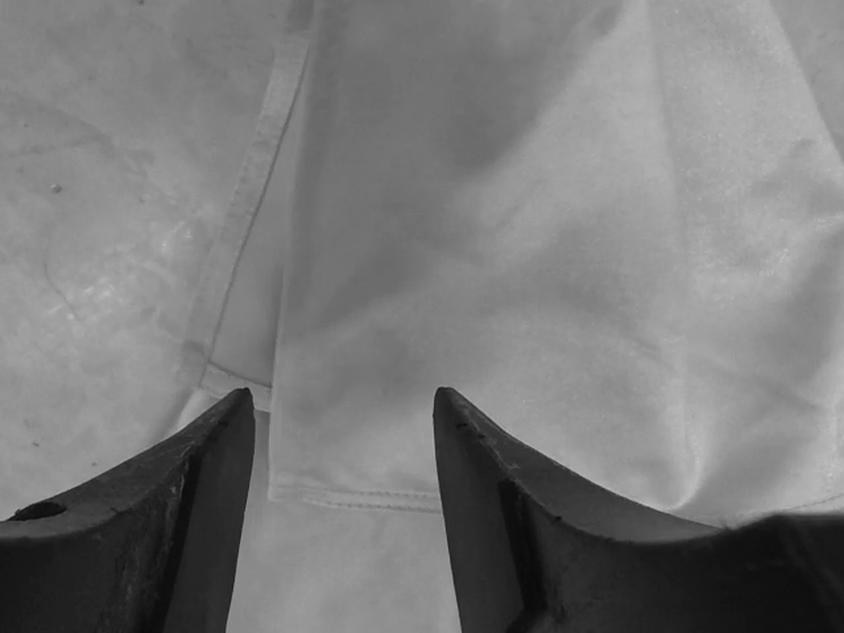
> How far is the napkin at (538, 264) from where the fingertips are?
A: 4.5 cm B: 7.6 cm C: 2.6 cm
B
